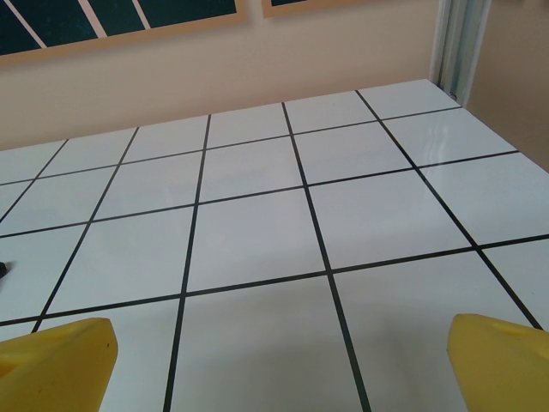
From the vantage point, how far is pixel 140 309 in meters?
0.225

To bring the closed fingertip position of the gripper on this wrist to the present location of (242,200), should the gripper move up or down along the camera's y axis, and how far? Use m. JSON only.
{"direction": "up", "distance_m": 0.043}

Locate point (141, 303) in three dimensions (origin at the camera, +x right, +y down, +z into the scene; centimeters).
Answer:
(-9.0, 6.4, 22.9)

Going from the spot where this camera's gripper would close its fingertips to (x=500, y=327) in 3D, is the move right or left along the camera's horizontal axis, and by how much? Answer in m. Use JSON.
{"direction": "right", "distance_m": 0.051}

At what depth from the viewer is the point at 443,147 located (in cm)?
32.2

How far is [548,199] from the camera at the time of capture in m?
0.250

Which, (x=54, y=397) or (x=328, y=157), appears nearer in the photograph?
(x=54, y=397)

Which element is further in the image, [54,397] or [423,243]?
[423,243]

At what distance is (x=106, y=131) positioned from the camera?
0.474 metres

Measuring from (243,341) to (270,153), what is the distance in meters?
0.210

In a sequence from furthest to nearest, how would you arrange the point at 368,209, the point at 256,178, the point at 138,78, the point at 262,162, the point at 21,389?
the point at 138,78, the point at 262,162, the point at 256,178, the point at 368,209, the point at 21,389

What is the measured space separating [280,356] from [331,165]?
0.192 meters

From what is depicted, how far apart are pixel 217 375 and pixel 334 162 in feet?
0.711

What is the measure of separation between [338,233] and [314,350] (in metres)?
0.094

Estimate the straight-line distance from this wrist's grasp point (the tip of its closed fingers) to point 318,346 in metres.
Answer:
0.106

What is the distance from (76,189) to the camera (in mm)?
356

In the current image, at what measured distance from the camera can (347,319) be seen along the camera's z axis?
19.8 cm

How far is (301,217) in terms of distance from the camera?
272 millimetres

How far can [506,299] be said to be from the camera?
193 mm

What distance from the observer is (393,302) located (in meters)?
0.202

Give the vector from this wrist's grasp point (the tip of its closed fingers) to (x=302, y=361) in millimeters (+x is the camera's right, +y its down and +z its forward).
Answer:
(13, 48, 90)

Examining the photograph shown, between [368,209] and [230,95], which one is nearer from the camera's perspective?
[368,209]

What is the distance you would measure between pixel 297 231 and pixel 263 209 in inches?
1.62

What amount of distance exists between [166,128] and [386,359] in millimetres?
381

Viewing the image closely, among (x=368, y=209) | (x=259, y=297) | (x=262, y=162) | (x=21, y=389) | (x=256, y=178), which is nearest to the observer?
(x=21, y=389)

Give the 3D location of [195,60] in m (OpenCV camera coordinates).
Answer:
(-0.101, -0.190, 0.429)

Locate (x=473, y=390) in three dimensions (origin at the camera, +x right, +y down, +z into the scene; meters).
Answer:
(0.049, 0.044, 0.082)
